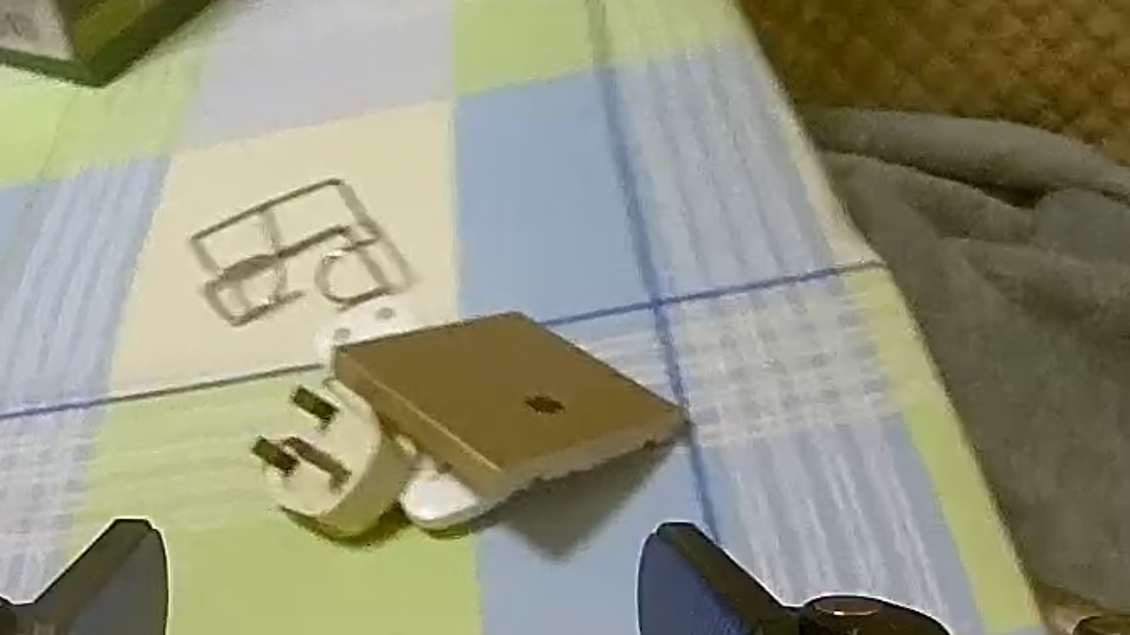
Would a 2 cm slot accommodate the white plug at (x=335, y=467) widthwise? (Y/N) N
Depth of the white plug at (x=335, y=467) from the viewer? 40.7 cm
